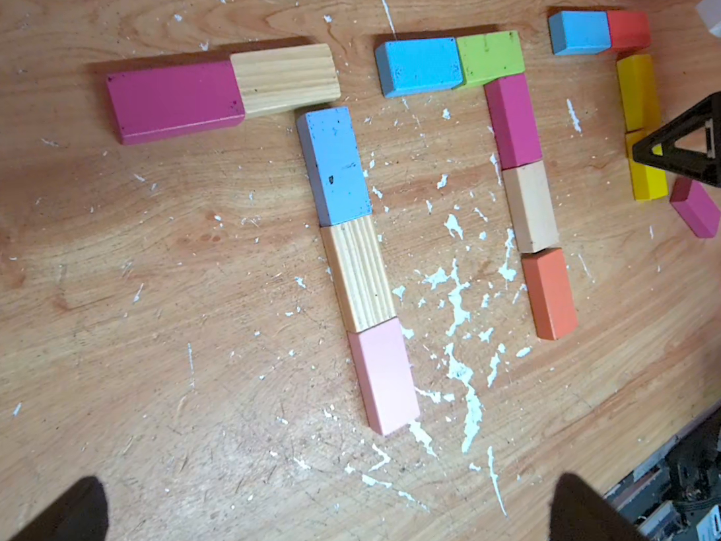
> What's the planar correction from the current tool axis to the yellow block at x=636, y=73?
27.1 centimetres to the right; 3.9 centimetres up.
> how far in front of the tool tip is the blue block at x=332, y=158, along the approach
18.2 centimetres.
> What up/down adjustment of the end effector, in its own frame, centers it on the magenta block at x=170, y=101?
5.0 centimetres up.
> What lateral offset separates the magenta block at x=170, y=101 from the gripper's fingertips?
7.5 centimetres to the left.
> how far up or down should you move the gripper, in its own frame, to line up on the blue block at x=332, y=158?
1.6 centimetres up.
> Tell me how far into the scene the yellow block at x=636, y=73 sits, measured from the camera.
39.0 centimetres.
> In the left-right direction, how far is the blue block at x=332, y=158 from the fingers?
0.3 centimetres to the right.
